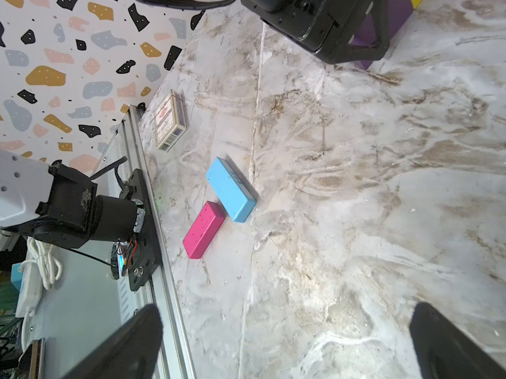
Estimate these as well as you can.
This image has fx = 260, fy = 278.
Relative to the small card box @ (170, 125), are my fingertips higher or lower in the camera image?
Lower.
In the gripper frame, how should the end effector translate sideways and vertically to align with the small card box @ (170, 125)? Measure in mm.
Left 192 mm, down 38 mm.
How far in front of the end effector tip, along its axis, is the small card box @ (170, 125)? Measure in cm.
34 cm.
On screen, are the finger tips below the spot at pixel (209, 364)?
No.
